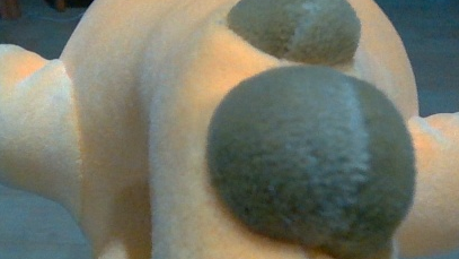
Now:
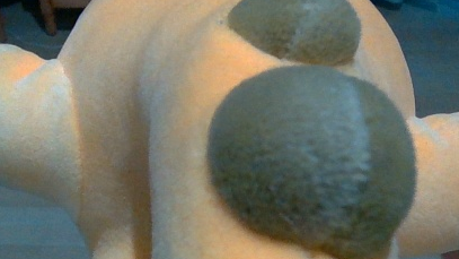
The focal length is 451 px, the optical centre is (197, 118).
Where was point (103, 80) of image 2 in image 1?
moved
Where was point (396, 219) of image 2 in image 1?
on the gripper
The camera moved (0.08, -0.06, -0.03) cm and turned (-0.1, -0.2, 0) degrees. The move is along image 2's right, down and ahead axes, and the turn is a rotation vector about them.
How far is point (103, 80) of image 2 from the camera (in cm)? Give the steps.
Same point in image 1: it moved, so can't triangulate
Depth by eye ≈ 11.7 cm
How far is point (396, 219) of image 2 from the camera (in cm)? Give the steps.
Same point in image 1: it moves with the camera, so can't triangulate
Depth by eye ≈ 5.8 cm
